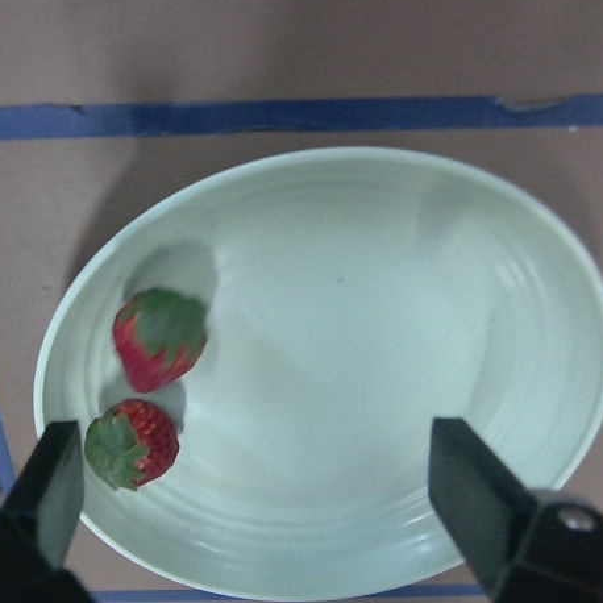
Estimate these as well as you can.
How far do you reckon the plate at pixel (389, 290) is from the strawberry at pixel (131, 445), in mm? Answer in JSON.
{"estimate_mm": 103}
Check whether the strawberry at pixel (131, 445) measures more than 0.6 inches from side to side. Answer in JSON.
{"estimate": true}
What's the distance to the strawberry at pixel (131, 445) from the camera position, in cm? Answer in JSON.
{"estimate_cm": 21.3}
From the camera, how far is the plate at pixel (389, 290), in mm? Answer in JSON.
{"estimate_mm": 207}
